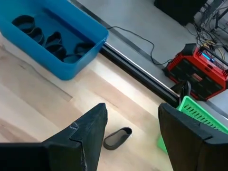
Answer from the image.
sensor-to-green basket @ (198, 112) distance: 31 centimetres
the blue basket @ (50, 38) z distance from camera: 32 centimetres
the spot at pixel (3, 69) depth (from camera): 27 centimetres
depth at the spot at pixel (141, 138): 29 centimetres
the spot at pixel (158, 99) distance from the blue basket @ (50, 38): 26 centimetres
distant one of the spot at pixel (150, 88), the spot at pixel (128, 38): The spot at pixel (128, 38)
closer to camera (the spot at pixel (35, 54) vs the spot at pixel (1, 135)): The spot at pixel (1, 135)
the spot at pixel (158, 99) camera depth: 35 centimetres
